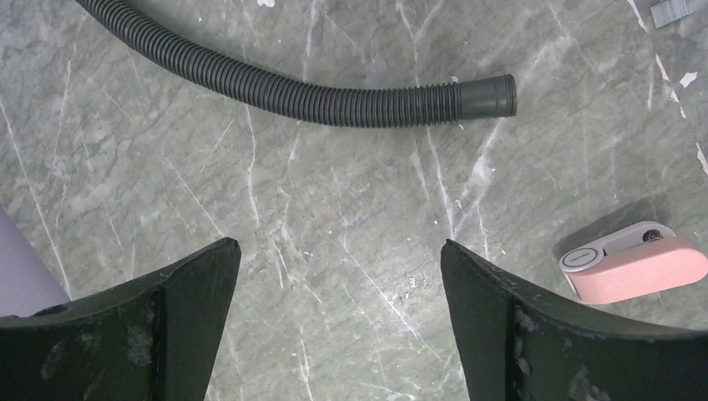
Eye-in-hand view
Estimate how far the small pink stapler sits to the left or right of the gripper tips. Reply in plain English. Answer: 166mm to the right, more or less.
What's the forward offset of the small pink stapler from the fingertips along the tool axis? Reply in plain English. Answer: About 20mm along the axis.
